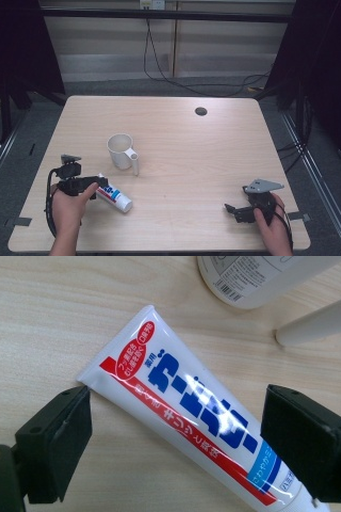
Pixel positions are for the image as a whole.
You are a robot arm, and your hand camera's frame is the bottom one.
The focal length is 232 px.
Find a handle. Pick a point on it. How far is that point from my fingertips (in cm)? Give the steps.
Where the fingertips would meet: pixel (174, 399), depth ≈ 11.4 cm
Handle: pixel (334, 315), depth ≈ 13.7 cm
Forward = object depth - fingertip depth = 13.7 - 11.4 = 2.3 cm
Right of the fingertips ≈ 9.7 cm
Down from the fingertips ≈ -4.9 cm
Straight-line distance = sqrt(forward^2 + right^2 + down^2) = sqrt(2.3^2 + 9.7^2 + (-4.9)^2) = 11.1 cm
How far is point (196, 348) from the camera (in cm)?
15.8
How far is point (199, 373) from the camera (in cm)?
13.5
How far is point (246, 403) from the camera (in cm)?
16.8
